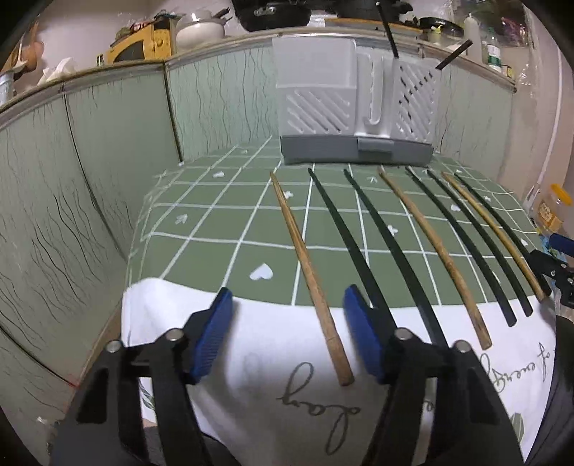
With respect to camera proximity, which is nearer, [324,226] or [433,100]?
[324,226]

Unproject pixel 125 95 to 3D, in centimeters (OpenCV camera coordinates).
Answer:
(-50.7, -44.6, 43.6)

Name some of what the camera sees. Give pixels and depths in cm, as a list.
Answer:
- slotted holder (354,104): 23.8 cm

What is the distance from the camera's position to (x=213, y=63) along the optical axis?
0.543m

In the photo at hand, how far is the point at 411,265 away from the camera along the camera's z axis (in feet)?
0.466

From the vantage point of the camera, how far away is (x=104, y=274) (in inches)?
18.77

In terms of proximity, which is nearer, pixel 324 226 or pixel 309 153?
pixel 324 226

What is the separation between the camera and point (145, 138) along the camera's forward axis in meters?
0.586

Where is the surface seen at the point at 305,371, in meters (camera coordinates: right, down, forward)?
(0.009, 0.064, 0.091)

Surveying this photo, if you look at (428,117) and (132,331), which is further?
(428,117)

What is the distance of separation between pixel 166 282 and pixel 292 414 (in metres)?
0.120

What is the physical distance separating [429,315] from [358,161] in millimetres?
235

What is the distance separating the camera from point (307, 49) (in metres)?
0.206

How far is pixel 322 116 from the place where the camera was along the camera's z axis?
25.1 cm

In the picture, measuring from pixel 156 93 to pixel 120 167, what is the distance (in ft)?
1.055

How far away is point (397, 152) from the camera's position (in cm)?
27.2

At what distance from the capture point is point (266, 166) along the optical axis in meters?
0.292

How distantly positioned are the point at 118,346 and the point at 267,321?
0.080 metres
